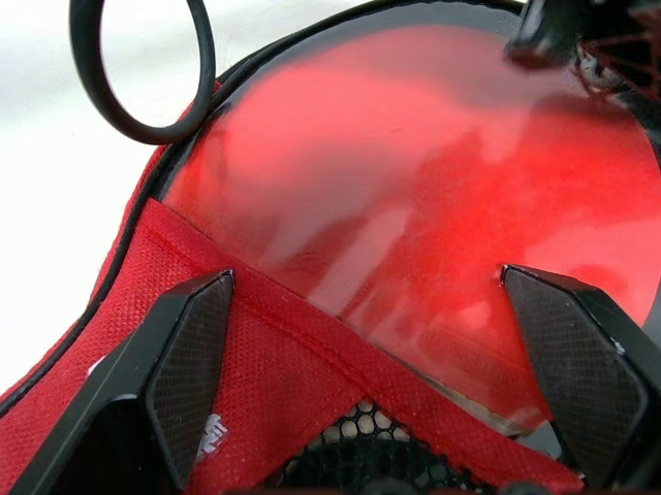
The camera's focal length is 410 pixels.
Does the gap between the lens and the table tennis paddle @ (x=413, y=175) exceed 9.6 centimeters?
yes
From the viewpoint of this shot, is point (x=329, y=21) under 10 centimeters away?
no
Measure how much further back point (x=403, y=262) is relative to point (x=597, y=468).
Depth difference is 4.1 centimeters.
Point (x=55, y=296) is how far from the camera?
Looks like 12.4 centimeters.
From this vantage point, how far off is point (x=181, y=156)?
I'd say 13.9 centimeters.
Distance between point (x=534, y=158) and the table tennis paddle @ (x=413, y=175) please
Estimated: 3.6 centimeters.
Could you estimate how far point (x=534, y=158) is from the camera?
Approximately 11.8 centimeters.
